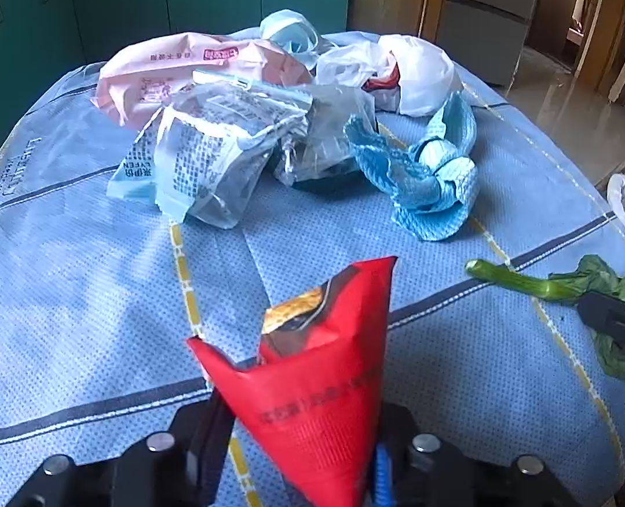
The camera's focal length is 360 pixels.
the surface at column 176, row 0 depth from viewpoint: 47.4 in
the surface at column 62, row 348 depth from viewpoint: 4.8 in
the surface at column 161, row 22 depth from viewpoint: 49.6 in
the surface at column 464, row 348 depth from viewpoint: 5.4 in
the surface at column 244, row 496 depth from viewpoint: 3.8 in
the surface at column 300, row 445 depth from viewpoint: 2.9 in
